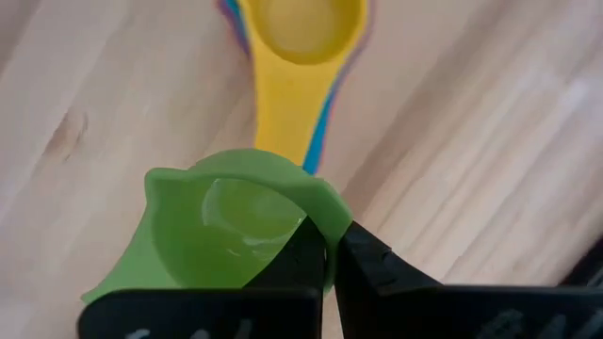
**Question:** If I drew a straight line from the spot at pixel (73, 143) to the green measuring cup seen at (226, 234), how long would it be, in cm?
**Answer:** 16.3cm

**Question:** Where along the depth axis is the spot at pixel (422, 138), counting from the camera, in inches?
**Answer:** 10.2in

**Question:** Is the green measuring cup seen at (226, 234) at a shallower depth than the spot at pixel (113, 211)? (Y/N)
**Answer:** Y

